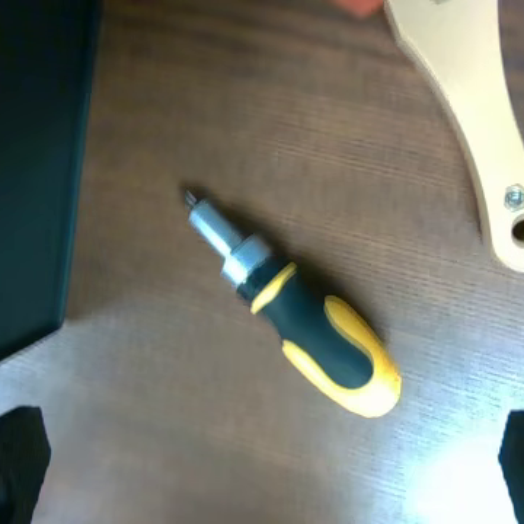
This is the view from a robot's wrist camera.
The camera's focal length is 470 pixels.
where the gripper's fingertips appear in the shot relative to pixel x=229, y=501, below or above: above
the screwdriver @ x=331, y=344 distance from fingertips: 85 mm
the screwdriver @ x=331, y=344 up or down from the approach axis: down
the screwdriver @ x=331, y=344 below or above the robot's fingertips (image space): above
